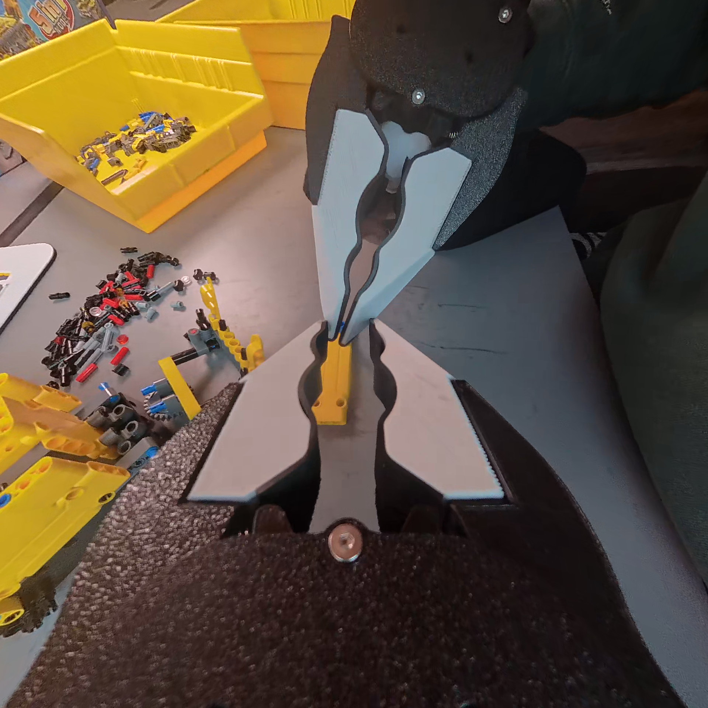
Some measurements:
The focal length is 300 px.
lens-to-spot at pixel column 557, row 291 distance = 21.5 cm
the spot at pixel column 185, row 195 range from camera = 32.4 cm
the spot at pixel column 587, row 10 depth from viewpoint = 17.5 cm
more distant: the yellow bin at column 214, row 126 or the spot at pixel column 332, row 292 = The yellow bin at column 214, row 126
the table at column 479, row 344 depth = 20.2 cm
